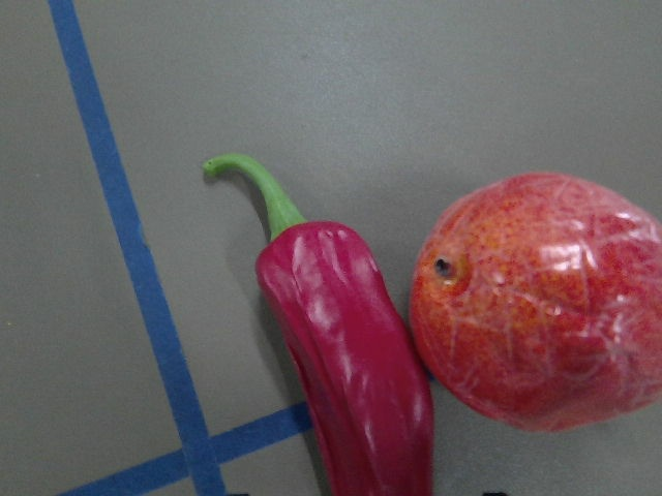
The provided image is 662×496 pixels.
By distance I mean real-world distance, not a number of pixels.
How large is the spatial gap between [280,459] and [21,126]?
0.166m

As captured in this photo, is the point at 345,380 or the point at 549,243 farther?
the point at 345,380

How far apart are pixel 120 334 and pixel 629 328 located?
16.2 centimetres

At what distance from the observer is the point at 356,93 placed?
8.05 inches

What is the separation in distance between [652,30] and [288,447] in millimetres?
243

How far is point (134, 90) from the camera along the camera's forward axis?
7.85 inches

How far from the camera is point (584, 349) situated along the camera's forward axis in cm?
11.2

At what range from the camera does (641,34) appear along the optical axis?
0.219m

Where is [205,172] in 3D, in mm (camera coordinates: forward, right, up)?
(193, -51, 31)

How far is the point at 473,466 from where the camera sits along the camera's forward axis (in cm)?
17.4

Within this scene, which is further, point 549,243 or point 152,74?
point 152,74

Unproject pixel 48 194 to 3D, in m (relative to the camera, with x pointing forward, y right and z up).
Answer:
(0.188, -0.111, 0.022)

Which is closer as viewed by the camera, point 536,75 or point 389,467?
point 389,467

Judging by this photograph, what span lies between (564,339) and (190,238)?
135 millimetres

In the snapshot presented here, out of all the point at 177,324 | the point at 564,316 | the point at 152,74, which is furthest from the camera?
the point at 152,74

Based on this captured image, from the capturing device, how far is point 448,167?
7.85 inches

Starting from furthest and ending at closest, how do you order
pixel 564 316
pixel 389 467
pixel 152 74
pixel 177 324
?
pixel 152 74 → pixel 177 324 → pixel 389 467 → pixel 564 316

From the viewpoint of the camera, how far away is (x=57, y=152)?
0.629ft

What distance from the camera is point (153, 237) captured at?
18.6 cm

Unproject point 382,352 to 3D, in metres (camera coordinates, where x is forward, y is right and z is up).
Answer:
(0.146, 0.015, -0.031)

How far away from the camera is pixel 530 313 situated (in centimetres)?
11.5

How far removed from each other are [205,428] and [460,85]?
17.3 cm

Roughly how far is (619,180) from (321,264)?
138mm
